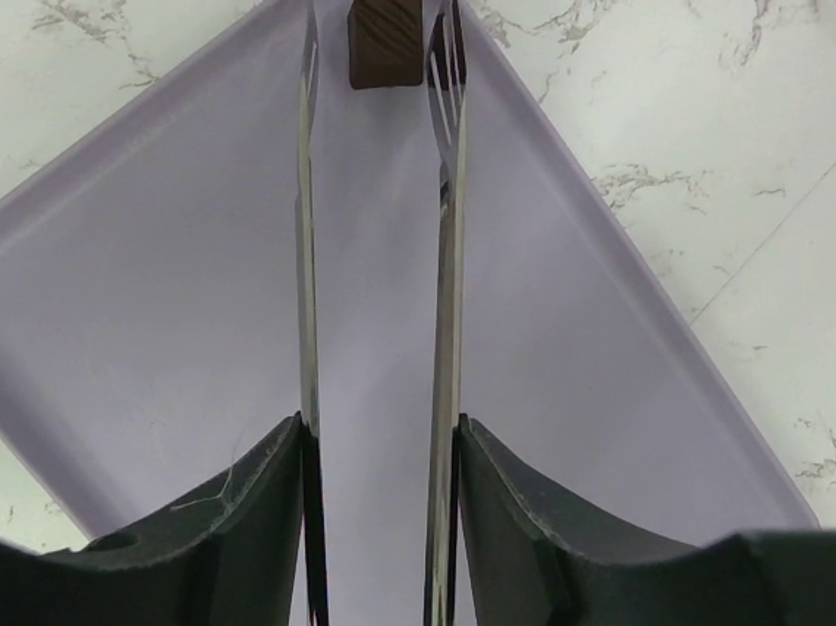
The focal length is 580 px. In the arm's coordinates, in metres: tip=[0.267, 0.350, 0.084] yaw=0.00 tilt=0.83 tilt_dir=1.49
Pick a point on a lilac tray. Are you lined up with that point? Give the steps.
Lilac tray: at (112, 314)
Spot straight below the gripper: (366, 400)
Offset right in the picture: about -0.092 m
Offset up in the picture: about 0.033 m
Picture right, in the arm's axes = (cos(yaw), sin(yaw)) = (cos(0.00), sin(0.00)) = (1.000, 0.000)
Picture up, in the arm's axes = (-sin(yaw), cos(yaw)) = (0.000, 1.000)
Move = offset right * picture right + offset up * picture up = -0.092 * (1.000, 0.000) + 0.033 * (0.000, 1.000) = (-0.092, 0.033) m
Goal = tip + move = (0.267, 0.350) + (-0.092, 0.033) = (0.175, 0.383) m
Distance to move = sqrt((-0.092)^2 + 0.033^2) = 0.098 m
Lined up (within 0.02 m)? 0.098 >= 0.02, so no
